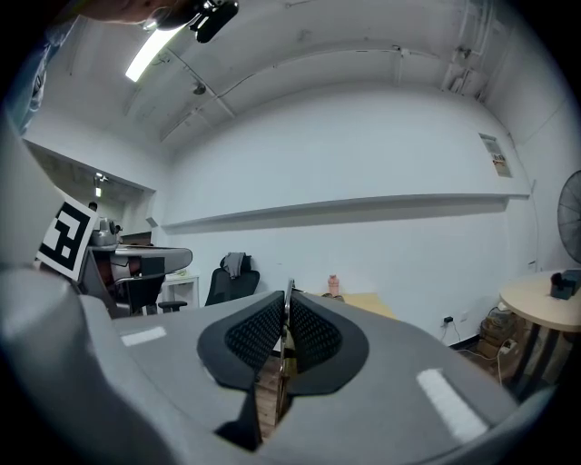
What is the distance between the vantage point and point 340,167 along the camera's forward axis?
3.481ft

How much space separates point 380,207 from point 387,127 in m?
0.802

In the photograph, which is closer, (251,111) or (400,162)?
(400,162)

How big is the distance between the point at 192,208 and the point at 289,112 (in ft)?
5.837

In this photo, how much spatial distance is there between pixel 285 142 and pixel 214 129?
1579mm

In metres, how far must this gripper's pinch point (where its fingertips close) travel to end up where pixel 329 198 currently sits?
1.036

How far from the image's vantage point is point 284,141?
4.272ft

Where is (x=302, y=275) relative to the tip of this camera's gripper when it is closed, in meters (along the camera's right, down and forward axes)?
(0.114, 0.367, 1.077)

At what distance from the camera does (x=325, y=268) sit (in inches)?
44.59

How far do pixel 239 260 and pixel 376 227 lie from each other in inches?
50.48

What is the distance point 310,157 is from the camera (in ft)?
3.831

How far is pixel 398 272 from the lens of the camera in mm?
926

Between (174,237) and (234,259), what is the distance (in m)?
1.604

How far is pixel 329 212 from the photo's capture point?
1193mm

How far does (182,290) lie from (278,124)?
266.5 cm

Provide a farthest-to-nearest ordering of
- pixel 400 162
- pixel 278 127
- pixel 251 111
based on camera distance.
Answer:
pixel 251 111, pixel 278 127, pixel 400 162

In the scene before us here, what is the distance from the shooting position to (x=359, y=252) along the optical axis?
1059 millimetres

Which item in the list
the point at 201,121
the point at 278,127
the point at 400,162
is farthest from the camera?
the point at 201,121

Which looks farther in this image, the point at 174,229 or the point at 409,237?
the point at 174,229

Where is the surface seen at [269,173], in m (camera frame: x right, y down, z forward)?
(-0.212, -0.549, 1.288)

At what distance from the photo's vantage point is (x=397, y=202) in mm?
1008

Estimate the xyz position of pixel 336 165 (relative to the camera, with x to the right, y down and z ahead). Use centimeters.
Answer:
(38.8, -53.6, 107.7)

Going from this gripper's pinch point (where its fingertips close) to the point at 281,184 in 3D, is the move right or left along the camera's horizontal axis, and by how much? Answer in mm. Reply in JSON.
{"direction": "left", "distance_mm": 74}

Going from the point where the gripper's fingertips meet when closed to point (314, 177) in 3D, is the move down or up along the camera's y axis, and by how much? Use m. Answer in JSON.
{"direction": "up", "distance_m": 0.490}

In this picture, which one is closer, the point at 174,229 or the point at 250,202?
the point at 250,202

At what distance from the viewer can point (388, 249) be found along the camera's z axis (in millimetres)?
987

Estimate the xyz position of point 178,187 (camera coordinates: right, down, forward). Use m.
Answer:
(-1.931, -0.707, 1.921)
